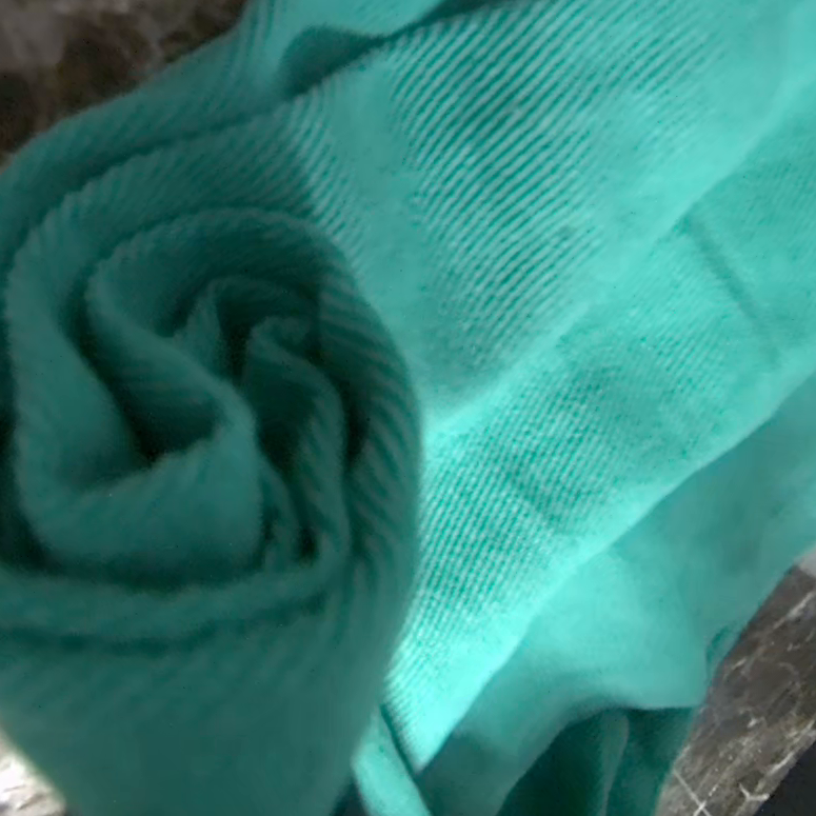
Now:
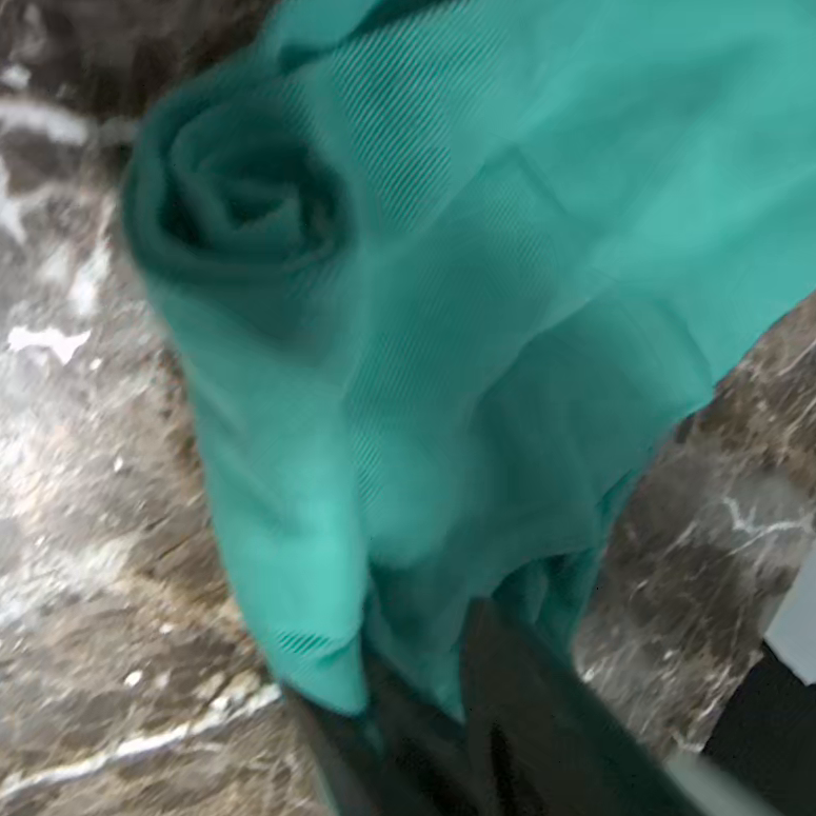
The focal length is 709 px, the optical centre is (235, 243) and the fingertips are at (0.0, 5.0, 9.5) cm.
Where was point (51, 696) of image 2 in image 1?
out of view
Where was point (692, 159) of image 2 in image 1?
out of view
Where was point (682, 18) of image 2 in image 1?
out of view
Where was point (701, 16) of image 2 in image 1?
out of view
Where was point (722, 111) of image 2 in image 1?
out of view
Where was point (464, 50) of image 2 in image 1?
[659, 51]
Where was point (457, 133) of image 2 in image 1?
[620, 203]
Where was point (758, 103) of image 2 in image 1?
out of view
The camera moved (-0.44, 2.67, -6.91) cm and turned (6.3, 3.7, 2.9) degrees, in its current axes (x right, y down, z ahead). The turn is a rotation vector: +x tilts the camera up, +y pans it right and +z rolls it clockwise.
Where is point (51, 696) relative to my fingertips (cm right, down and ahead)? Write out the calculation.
In image 1: out of view, so can't triangulate
Depth by eye: about 18.9 cm
Right of the camera: about -4.9 cm
Down from the camera: about 11.3 cm
Offset = (right, down, depth) - fingertips = (-4.9, 11.3, 18.9) - (0.0, 5.0, 9.5) = (-4.9, 6.3, 9.4) cm
Would the fingertips close on that exact spot? no
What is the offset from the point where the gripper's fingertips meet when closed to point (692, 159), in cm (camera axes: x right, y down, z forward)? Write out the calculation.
In image 1: out of view, so can't triangulate
Depth by eye: about 22.6 cm
Right of the camera: about 14.6 cm
Down from the camera: about -2.5 cm
Offset = (right, down, depth) - fingertips = (14.6, -2.5, 22.6) - (0.0, 5.0, 9.5) = (14.6, -7.5, 13.1) cm
Would the fingertips close on that exact spot? no
